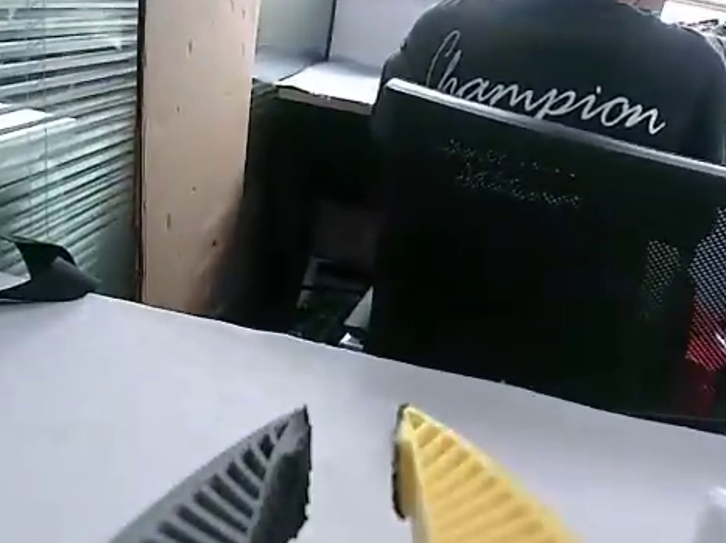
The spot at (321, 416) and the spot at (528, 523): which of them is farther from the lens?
The spot at (321, 416) is farther.
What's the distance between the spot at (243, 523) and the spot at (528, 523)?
Looks like 4.0 centimeters.
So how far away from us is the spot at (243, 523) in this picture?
Looks like 9.8 centimeters.
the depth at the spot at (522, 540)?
Close to 9.5 centimeters.
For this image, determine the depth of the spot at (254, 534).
Estimated at 9.7 centimeters.
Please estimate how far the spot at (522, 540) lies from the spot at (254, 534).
~3.7 centimeters
